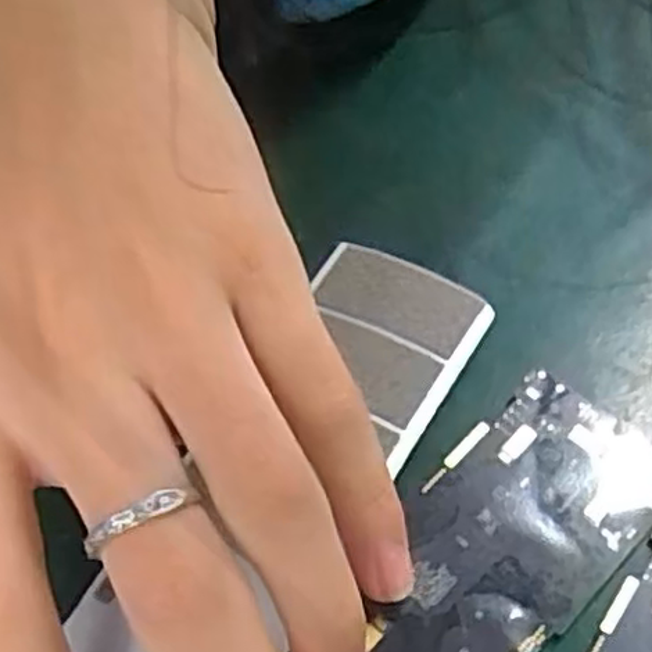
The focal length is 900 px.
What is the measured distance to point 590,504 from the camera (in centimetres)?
19.4

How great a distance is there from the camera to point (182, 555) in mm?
148

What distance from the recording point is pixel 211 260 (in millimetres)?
172

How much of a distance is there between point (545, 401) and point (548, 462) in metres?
0.016

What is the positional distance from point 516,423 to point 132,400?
0.091m

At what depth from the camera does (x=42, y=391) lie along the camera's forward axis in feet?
0.528

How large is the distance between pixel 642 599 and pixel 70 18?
159mm

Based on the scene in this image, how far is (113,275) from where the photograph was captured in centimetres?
16.5

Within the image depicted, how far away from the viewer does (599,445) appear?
0.657 ft

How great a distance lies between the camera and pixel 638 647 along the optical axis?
17.5cm

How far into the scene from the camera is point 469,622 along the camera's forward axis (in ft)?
0.597

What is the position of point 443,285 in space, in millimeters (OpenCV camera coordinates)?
(30, -9, 228)

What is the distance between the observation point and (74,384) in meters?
0.161

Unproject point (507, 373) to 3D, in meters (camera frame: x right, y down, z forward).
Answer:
(0.044, 0.012, 0.214)

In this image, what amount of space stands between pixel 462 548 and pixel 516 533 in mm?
13

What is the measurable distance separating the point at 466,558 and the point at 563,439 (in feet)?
0.121

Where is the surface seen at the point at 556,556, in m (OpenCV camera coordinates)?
(0.051, 0.051, 0.187)

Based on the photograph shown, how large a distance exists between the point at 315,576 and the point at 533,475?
0.209 feet
